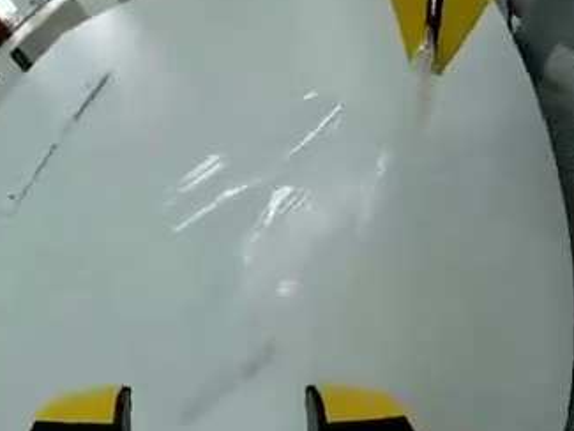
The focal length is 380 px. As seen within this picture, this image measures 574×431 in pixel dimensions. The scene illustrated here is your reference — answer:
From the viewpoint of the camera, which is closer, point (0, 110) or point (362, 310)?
point (362, 310)

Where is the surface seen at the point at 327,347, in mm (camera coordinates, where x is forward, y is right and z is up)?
(194, 24, -71)

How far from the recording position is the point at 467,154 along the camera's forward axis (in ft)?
0.773

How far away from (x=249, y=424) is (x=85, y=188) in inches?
12.04

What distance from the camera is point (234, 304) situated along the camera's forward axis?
227mm

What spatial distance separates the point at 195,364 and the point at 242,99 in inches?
9.89

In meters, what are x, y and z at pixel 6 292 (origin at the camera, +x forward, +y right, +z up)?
(0.307, -0.292, -0.084)

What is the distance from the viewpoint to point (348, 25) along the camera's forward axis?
0.378 metres

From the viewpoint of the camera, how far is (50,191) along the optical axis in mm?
386

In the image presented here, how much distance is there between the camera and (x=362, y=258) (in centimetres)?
21.8

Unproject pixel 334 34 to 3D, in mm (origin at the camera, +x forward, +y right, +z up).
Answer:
(376, 59, 197)

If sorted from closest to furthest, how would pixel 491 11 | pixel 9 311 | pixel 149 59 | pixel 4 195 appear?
pixel 9 311
pixel 491 11
pixel 4 195
pixel 149 59

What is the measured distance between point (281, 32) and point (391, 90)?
192 mm

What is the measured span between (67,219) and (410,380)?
344 millimetres

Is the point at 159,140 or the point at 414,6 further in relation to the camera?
the point at 159,140

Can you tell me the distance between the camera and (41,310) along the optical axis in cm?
27.5

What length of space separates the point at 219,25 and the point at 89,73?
0.290 meters

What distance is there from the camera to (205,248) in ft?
0.855

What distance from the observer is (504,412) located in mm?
143

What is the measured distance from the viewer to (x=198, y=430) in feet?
0.600

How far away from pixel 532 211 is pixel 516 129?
7.0cm

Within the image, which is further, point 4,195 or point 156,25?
point 156,25

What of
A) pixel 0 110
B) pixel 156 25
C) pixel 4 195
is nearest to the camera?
pixel 4 195
